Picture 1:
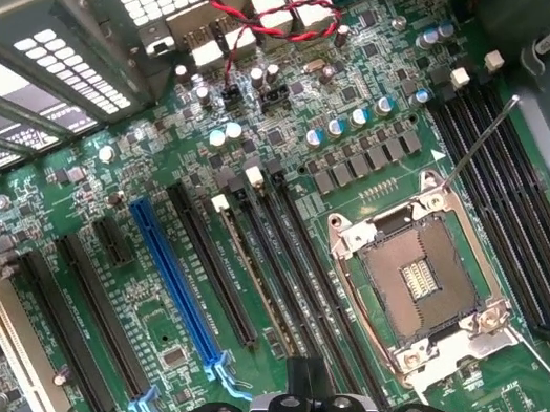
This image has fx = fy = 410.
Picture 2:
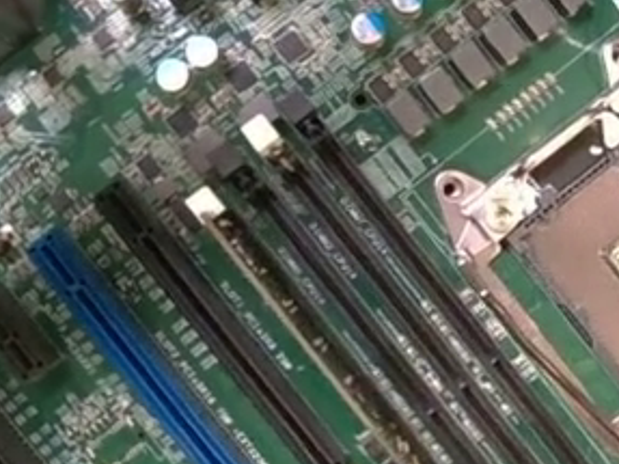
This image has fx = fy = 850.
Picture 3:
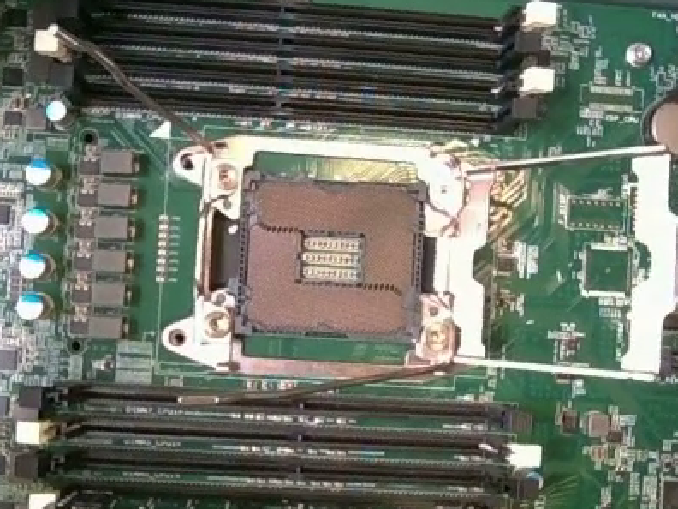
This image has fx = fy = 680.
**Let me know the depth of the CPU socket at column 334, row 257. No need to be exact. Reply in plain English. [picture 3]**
About 219 millimeters from the camera.

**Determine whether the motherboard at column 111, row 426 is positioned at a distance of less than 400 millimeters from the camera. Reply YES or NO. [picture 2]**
YES

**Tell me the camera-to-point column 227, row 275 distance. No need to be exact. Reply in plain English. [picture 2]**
Around 220 millimeters.

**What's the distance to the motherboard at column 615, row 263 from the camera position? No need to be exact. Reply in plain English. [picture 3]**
Roughly 229 millimeters.

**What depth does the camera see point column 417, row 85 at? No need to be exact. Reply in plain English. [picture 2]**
The depth is 215 millimeters.

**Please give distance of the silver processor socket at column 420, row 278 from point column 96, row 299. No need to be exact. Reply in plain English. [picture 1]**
Around 170 millimeters, point to point.

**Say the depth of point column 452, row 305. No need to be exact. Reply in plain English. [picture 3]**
I'd say 216 millimeters.

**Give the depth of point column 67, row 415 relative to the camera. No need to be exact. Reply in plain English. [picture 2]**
Around 224 millimeters.

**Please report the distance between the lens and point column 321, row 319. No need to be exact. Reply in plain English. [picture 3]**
Close to 216 millimeters.

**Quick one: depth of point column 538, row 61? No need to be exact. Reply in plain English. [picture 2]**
Point column 538, row 61 sits about 215 millimeters away.

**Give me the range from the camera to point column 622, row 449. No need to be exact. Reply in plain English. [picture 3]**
It's roughly 223 millimeters from the lens.

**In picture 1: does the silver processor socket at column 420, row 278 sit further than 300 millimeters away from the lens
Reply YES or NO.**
NO

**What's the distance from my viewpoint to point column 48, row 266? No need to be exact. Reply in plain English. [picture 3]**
Roughly 206 millimeters from the viewpoint.

